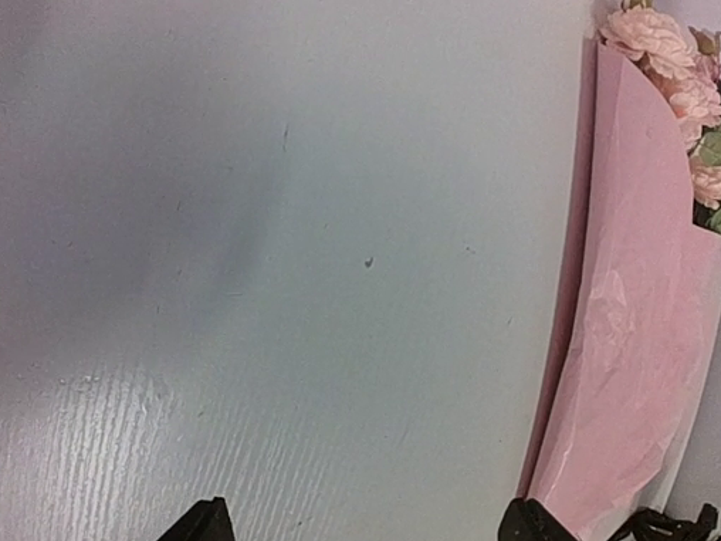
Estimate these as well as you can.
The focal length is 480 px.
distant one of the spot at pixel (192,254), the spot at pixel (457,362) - The spot at pixel (457,362)
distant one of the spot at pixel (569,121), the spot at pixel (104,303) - The spot at pixel (569,121)
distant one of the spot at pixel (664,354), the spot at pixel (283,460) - The spot at pixel (664,354)
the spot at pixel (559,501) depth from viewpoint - 29.4 cm
